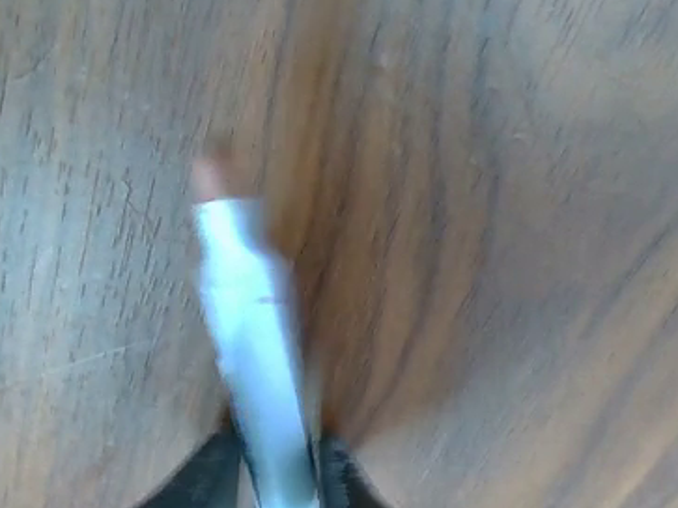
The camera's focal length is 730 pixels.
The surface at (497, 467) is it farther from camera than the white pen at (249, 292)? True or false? True.
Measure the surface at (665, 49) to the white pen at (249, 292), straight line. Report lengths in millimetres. Roughly 78 mm.
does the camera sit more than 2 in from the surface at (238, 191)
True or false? True.
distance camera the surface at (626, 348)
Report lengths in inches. Roughly 5.5 in.
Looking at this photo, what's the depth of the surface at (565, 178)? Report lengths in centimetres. Roughly 12.7 cm.
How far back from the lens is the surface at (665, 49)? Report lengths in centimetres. Roughly 12.0 cm.
